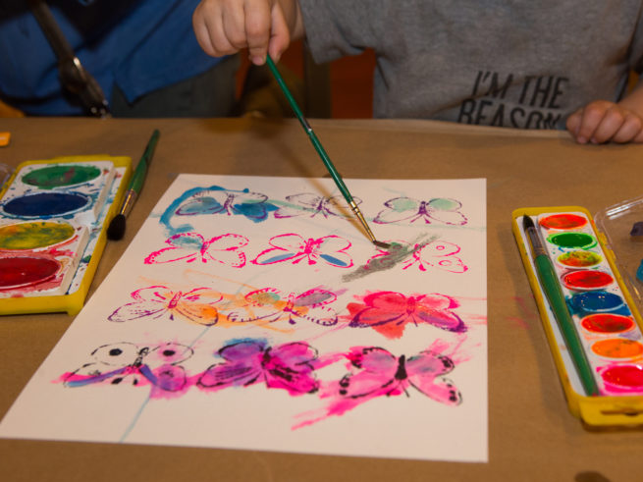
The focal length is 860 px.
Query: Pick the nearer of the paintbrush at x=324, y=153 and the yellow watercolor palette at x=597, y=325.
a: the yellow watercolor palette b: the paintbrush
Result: a
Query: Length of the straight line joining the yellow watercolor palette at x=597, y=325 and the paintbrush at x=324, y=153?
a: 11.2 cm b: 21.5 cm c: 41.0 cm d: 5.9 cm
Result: b
